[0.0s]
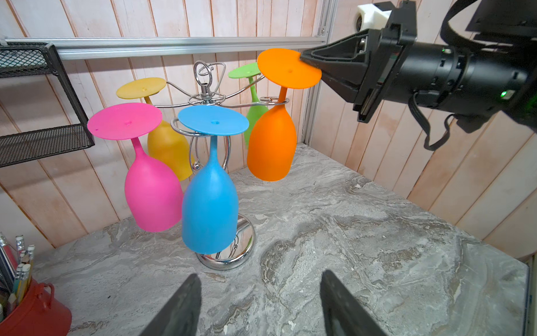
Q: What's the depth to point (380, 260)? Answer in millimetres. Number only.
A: 462
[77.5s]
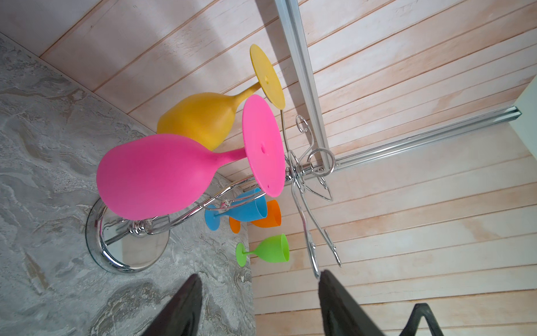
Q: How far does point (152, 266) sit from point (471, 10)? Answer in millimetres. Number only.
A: 769
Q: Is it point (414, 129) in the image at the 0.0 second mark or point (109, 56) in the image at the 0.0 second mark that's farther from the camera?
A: point (414, 129) in the image at the 0.0 second mark
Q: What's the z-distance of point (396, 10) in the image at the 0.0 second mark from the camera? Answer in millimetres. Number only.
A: 191
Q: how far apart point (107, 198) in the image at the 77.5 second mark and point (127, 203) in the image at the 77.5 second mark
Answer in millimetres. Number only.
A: 21
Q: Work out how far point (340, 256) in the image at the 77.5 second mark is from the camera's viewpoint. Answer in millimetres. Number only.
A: 699
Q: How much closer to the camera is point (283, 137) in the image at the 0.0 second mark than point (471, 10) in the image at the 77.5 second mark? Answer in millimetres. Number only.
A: 112
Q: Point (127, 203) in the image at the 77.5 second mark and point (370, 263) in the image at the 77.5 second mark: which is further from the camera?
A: point (370, 263) in the image at the 77.5 second mark
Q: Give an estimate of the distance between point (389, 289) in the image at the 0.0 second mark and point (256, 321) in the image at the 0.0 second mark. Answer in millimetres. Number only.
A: 283
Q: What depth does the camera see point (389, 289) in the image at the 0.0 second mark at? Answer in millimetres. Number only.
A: 409
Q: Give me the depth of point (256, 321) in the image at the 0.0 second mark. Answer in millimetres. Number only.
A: 348
